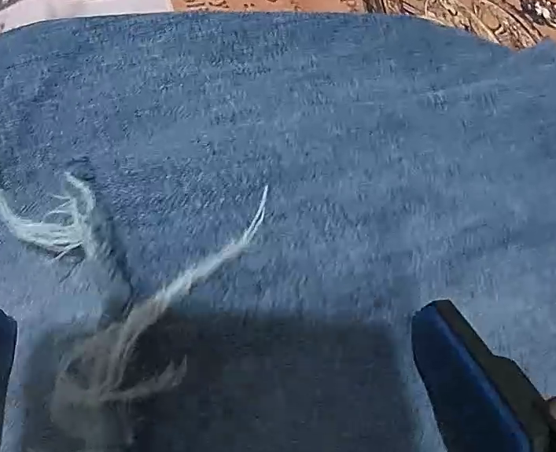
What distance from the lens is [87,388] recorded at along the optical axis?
9.8 centimetres

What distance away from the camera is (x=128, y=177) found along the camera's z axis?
12.0cm

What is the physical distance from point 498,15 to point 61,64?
9.88 inches

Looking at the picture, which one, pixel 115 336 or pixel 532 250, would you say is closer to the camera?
pixel 115 336

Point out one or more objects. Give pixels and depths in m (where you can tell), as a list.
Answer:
- blue denim pants [210,105]: 0.137 m
- jeans [289,137]: 0.136 m
- frayed threads [147,310]

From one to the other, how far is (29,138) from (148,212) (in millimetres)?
46

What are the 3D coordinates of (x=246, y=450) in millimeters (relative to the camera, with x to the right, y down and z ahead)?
(-5, 49, 97)

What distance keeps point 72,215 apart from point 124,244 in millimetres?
17

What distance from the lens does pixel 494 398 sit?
0.08 m

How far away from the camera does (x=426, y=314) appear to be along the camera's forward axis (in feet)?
0.35

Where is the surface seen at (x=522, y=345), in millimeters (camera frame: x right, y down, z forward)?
(68, 34, 120)

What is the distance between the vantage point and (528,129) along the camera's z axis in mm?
168

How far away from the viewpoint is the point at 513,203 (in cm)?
15.2

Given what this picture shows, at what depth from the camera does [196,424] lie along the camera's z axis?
9.8cm

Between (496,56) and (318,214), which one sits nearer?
(318,214)

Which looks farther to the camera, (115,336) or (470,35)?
(470,35)

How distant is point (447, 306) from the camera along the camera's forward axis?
0.11 metres

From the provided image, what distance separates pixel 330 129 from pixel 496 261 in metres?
0.06
